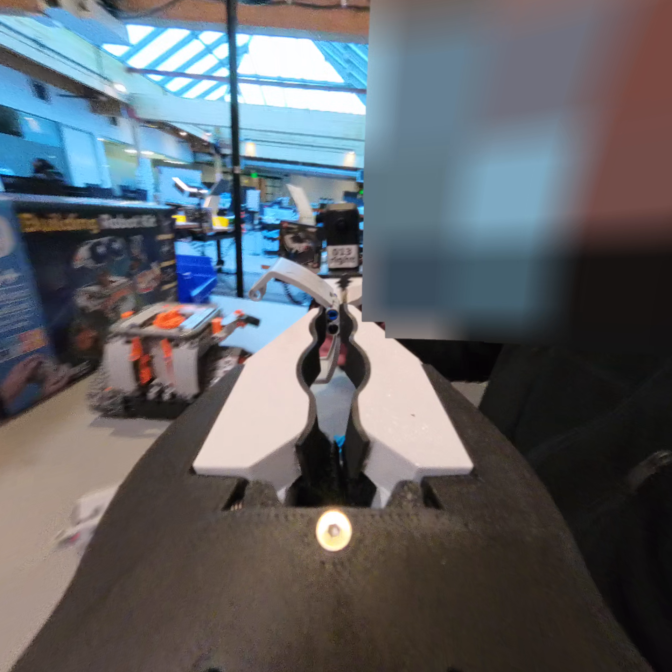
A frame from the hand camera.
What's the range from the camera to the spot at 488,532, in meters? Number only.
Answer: 0.052
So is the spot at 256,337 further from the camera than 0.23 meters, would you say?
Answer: yes
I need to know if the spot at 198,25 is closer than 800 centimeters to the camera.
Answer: yes
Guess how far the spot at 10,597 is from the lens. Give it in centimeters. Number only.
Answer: 17.8
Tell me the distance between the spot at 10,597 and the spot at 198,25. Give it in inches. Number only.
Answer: 199.3
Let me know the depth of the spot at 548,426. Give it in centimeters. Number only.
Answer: 24.5
